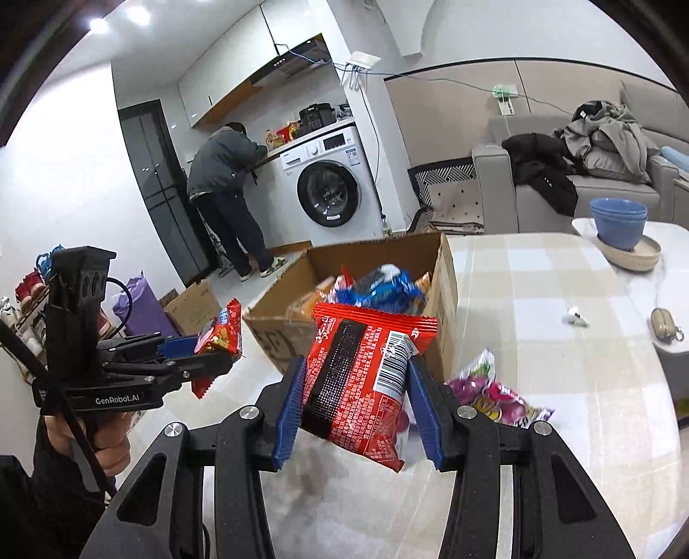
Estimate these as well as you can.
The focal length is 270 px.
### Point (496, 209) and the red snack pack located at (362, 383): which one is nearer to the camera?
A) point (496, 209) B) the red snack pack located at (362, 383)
B) the red snack pack located at (362, 383)

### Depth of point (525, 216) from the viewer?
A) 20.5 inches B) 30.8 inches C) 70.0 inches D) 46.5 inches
D) 46.5 inches

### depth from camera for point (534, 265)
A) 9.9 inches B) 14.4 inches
B) 14.4 inches

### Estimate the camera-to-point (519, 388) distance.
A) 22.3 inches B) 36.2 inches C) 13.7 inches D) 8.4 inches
D) 8.4 inches

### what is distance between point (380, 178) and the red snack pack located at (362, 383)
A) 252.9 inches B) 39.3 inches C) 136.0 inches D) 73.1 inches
D) 73.1 inches

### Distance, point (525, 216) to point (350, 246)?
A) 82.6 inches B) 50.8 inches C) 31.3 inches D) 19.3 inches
B) 50.8 inches

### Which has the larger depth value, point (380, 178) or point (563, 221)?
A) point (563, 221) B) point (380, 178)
B) point (380, 178)

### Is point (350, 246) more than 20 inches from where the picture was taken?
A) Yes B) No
B) No

